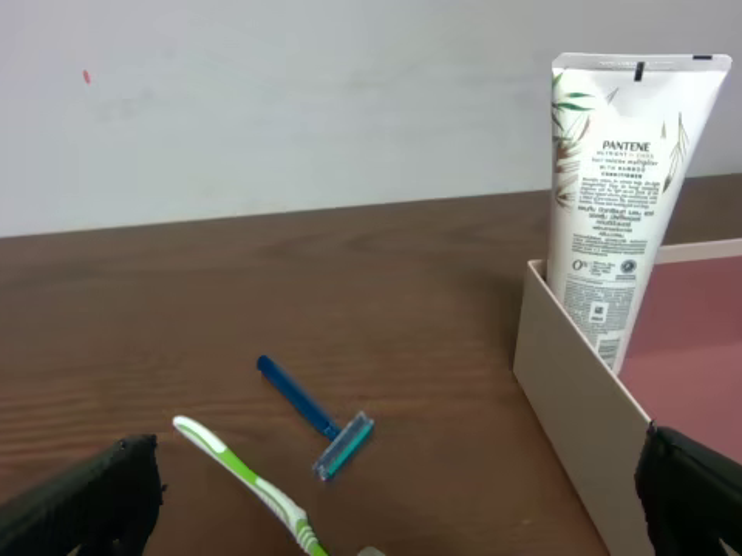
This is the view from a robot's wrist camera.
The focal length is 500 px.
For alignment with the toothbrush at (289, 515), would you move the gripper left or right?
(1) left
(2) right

1

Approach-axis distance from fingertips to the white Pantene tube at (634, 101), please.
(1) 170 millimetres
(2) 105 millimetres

1

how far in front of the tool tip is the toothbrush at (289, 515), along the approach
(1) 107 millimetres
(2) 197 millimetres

1

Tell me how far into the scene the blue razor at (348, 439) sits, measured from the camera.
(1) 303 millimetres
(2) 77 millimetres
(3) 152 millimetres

1

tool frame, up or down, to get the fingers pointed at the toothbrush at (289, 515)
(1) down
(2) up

1

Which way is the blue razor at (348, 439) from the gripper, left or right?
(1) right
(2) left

2

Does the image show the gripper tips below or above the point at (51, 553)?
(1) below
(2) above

2

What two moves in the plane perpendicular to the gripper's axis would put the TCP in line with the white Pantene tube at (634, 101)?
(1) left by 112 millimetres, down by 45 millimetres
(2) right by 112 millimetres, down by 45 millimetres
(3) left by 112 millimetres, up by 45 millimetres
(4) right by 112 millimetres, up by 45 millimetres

4

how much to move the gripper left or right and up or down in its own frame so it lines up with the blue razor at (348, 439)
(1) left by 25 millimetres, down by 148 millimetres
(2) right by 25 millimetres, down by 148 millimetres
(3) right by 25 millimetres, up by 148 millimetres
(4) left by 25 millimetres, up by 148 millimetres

1

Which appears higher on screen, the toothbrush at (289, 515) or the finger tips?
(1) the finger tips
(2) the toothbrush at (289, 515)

1

